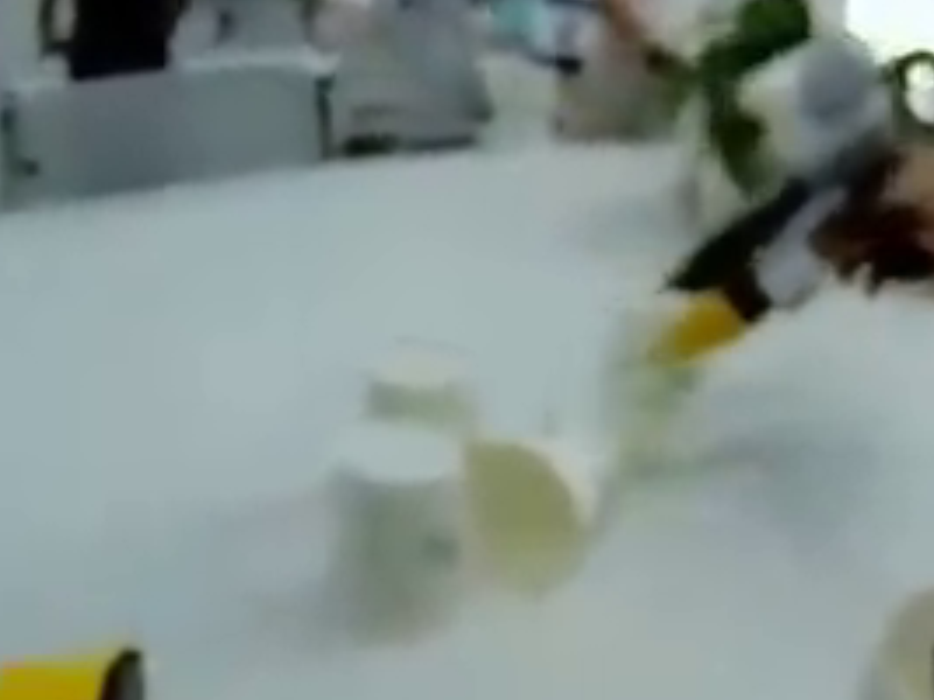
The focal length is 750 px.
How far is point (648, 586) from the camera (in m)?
0.345
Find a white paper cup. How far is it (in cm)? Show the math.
Location: (400, 491)
Edges: (337, 521), (463, 521)
Size in the image = 463 - 337 = 126 px
Physical size ~ 5.2 cm
Depth = focal length * physical size / size in the image = 750 * 5.2 / 126 = 31.0 cm
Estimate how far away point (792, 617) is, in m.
0.325
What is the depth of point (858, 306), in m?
0.714
